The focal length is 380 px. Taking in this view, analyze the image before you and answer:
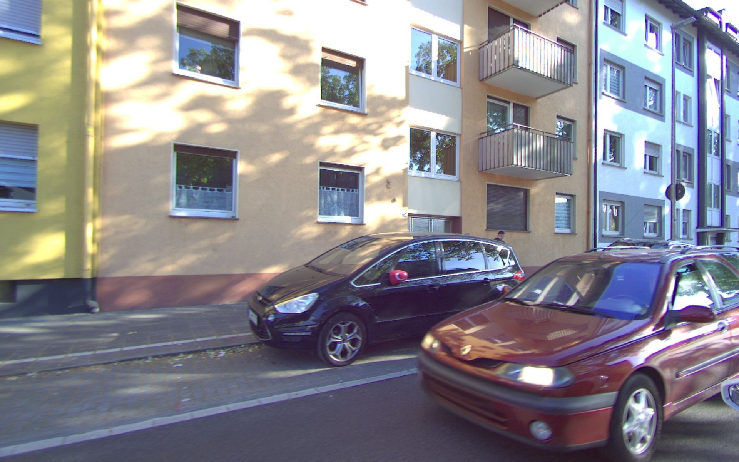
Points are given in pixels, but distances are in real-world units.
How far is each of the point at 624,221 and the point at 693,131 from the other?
27.1 ft

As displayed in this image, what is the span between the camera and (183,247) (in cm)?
784

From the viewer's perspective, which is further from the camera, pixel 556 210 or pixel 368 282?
pixel 556 210

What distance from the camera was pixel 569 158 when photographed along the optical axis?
47.8ft

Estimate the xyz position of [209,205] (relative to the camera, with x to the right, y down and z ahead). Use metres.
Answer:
(-3.57, -0.60, 8.29)

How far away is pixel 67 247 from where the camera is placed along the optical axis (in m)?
6.79

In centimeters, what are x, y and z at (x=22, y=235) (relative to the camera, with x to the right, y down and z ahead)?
(-597, 4, 646)

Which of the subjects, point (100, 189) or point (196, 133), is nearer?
point (100, 189)

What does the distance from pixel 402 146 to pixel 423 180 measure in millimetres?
1181

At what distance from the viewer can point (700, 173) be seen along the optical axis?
19809 mm

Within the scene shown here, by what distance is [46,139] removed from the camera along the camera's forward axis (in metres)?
6.62

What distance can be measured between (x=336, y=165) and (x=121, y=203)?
4736mm

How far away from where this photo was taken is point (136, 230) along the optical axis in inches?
291

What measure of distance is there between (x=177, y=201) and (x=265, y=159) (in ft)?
6.73

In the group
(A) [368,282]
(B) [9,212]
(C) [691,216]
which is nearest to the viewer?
(A) [368,282]

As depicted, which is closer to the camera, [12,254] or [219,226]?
[12,254]

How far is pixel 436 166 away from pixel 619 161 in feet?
31.1

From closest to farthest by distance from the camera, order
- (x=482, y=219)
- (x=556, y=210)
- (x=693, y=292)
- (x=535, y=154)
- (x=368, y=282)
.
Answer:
1. (x=693, y=292)
2. (x=368, y=282)
3. (x=535, y=154)
4. (x=482, y=219)
5. (x=556, y=210)

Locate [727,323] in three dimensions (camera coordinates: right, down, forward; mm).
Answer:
(3217, 779, 3430)

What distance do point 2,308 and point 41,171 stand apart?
233 centimetres

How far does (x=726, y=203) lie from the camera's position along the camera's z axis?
22352 mm

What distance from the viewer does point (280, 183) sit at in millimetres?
8864

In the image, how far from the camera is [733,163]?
2292 centimetres
